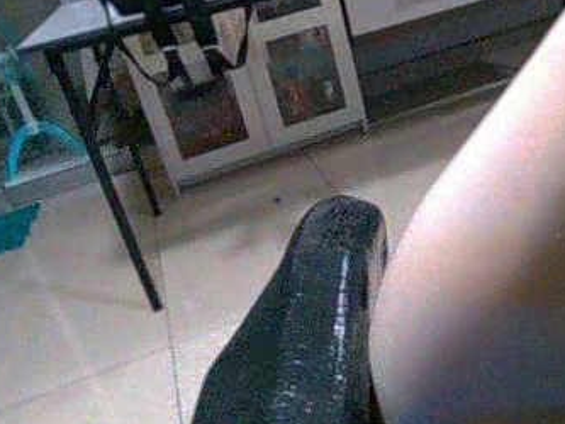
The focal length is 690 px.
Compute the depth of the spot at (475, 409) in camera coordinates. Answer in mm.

approximately 59mm

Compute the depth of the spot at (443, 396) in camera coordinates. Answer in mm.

approximately 59mm

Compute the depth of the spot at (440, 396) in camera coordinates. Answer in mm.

approximately 59mm

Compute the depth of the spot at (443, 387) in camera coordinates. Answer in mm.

approximately 59mm

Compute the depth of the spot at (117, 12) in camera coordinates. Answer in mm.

approximately 1387mm

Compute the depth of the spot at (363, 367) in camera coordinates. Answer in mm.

approximately 61mm

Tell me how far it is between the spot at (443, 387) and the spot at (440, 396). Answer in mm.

approximately 1mm

